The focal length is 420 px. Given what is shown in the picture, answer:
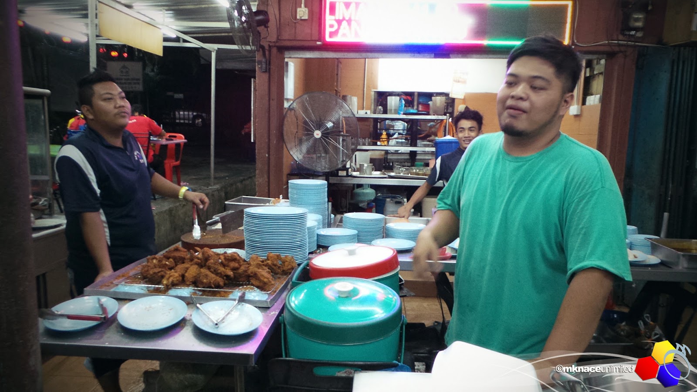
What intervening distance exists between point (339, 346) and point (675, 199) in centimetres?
507

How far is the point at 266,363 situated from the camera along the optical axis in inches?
84.7

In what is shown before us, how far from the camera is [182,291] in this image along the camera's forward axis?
1.95 metres

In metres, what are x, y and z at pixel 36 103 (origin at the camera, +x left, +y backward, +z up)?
(3.08, -4.09, 0.92)

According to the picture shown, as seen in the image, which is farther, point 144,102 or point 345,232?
point 144,102

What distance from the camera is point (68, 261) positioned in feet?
8.56

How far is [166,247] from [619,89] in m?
6.59

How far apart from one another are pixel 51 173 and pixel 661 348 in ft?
17.3

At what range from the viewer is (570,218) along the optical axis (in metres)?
1.28

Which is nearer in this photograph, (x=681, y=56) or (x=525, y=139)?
(x=525, y=139)

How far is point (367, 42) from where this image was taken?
4.45 meters

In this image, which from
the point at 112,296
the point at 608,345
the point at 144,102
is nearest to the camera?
the point at 112,296

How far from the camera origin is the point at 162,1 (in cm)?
680

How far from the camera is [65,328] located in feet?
5.26

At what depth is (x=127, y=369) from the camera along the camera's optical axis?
3.45 metres

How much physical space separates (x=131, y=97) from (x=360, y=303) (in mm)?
18968

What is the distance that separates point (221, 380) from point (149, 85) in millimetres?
20567

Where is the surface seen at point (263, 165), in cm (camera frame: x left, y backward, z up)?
(103, -504, 37)

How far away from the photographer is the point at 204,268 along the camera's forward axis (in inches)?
82.7

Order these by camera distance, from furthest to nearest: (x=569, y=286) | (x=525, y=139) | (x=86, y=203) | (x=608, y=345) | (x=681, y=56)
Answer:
(x=681, y=56) > (x=608, y=345) > (x=86, y=203) > (x=525, y=139) > (x=569, y=286)

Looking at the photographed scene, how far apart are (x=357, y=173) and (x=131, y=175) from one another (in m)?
3.84

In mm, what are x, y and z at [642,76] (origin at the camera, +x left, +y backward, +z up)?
(-3371, -4754, 1370)

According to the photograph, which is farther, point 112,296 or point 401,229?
point 401,229
